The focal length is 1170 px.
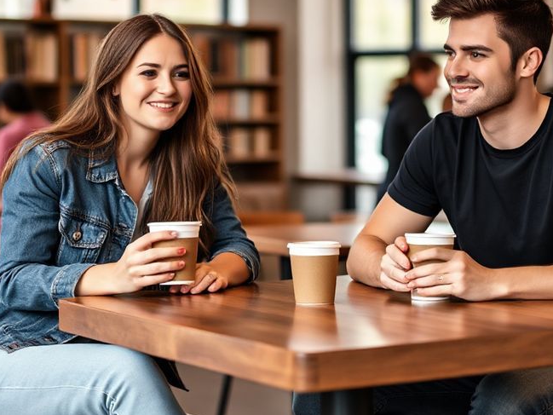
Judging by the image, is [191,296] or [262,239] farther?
[262,239]

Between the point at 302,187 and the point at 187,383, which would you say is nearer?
the point at 187,383

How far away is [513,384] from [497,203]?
18.5 inches

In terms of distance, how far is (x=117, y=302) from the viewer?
6.28 feet

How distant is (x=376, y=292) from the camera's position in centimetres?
205

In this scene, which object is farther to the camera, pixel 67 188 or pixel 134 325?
pixel 67 188

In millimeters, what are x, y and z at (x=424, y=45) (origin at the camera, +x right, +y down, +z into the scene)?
(1208, -1320, 9510)

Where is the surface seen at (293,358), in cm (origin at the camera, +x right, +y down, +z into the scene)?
(2, 18, 139)

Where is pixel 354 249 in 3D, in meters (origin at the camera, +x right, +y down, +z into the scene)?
(0.15, 0.08, 2.27)

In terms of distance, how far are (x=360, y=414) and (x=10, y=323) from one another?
80cm

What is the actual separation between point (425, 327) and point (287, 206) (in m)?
7.80

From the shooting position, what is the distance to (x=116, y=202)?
2.23 metres

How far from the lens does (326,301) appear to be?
1869mm

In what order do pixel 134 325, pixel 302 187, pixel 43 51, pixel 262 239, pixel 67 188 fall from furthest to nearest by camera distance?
1. pixel 302 187
2. pixel 43 51
3. pixel 262 239
4. pixel 67 188
5. pixel 134 325

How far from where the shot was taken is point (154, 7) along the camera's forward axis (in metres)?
9.06

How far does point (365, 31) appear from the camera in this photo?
9757mm

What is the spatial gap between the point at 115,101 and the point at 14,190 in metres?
0.30

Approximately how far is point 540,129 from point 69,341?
0.97 m

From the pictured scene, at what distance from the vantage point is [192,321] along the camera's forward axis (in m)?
1.67

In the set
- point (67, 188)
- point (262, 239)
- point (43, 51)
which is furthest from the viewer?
point (43, 51)

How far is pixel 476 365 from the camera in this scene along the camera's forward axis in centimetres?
151

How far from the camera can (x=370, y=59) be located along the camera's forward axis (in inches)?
385

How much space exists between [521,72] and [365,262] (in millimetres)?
501
